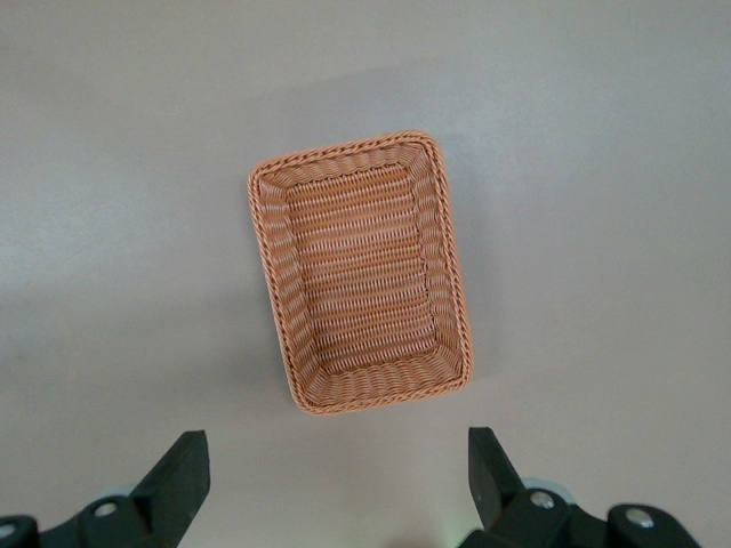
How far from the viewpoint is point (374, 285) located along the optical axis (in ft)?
2.043

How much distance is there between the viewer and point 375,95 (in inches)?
23.08

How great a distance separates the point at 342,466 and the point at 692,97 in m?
0.708

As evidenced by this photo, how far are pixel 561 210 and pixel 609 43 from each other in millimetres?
221

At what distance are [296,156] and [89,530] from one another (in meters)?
0.493

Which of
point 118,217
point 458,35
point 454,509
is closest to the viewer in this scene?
point 458,35

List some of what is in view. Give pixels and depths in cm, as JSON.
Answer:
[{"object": "basket", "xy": [360, 285], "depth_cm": 62.3}]

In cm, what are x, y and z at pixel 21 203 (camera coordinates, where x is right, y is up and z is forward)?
(-49.1, 10.2, 61.9)

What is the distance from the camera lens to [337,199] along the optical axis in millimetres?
605

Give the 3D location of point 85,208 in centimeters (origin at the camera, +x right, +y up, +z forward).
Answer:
(-39.9, 9.5, 61.8)

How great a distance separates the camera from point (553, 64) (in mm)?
575

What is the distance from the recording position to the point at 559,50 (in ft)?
1.878

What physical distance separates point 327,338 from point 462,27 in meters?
0.456

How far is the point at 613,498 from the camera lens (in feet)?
2.178

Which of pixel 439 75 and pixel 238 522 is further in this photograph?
pixel 238 522

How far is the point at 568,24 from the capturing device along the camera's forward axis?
22.35 inches

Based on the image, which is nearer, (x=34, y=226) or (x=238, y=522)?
(x=34, y=226)

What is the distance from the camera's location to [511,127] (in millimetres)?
589
